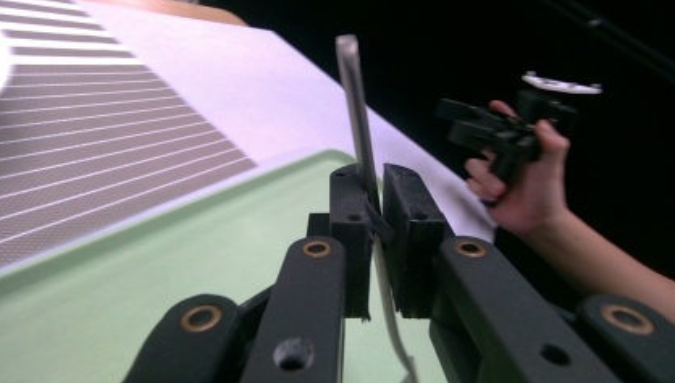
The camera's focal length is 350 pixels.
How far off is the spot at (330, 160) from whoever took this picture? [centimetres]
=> 37.3 centimetres
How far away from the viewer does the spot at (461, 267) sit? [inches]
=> 2.6 inches
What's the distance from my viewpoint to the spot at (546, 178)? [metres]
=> 0.388 metres
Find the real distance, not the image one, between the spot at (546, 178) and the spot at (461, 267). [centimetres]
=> 38.5 centimetres
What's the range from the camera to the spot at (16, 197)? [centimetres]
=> 17.6 centimetres
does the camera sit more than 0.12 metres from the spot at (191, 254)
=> Yes
